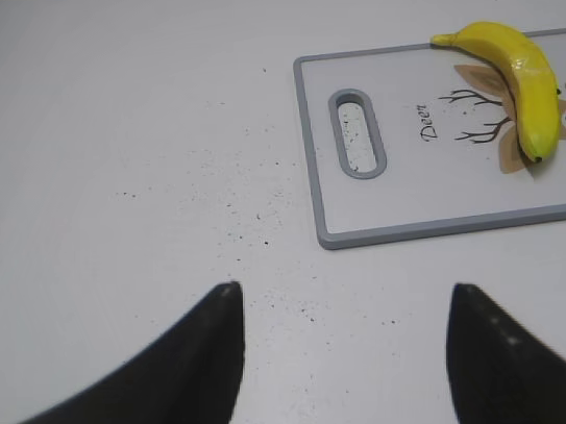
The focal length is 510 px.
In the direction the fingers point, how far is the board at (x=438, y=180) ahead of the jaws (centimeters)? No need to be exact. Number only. 28
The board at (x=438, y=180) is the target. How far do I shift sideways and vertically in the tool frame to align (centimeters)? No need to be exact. right: 8, down: 7
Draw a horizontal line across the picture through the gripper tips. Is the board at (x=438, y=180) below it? no
